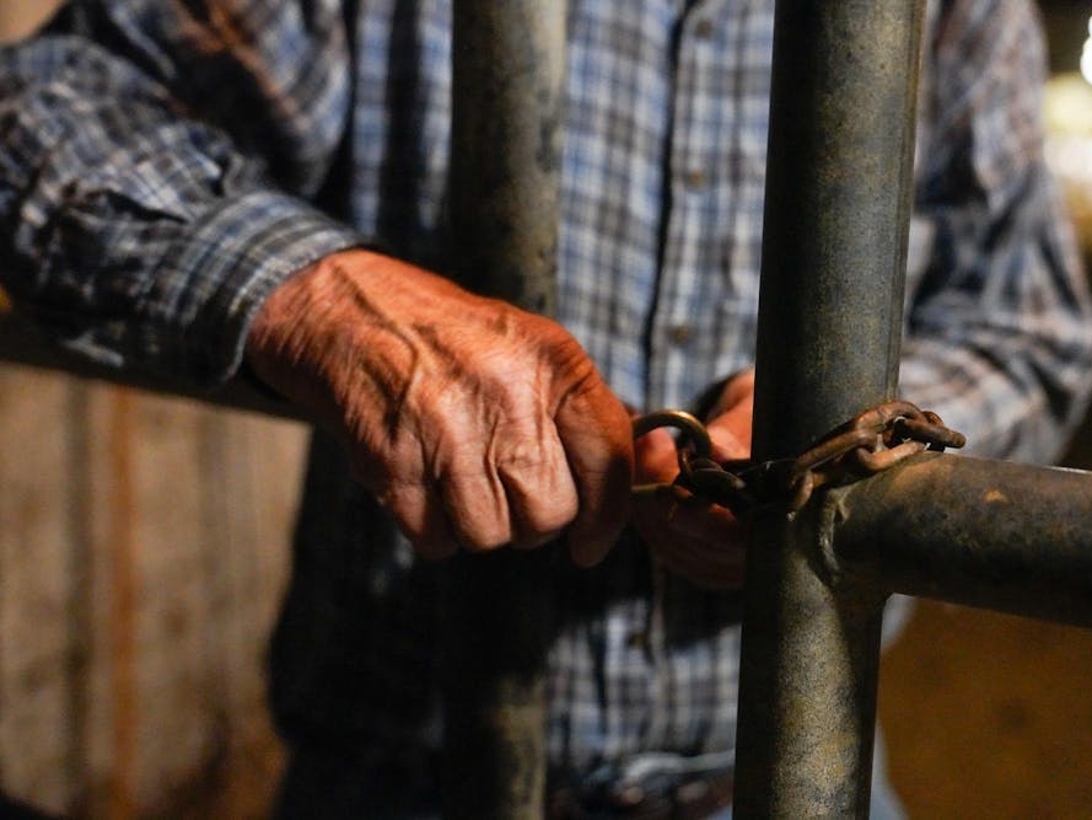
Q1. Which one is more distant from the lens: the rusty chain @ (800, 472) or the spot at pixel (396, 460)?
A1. the spot at pixel (396, 460)

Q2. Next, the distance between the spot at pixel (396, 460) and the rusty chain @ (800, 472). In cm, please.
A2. 23.4 cm

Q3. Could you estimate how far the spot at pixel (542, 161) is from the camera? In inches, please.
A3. 33.6 in

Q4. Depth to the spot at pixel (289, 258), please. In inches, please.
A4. 38.2 in

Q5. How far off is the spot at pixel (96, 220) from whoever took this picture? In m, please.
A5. 1.070 m

